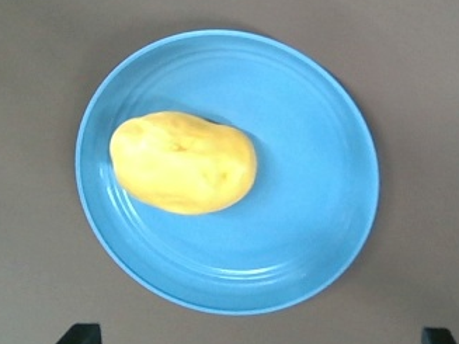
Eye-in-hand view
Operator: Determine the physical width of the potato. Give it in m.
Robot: Roughly 0.061 m.
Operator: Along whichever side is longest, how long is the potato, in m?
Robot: Roughly 0.091 m.
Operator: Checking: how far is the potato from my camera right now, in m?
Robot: Roughly 0.319 m.
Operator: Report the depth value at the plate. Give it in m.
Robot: Roughly 0.365 m.
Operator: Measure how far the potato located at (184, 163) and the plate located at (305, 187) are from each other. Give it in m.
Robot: Roughly 0.087 m.
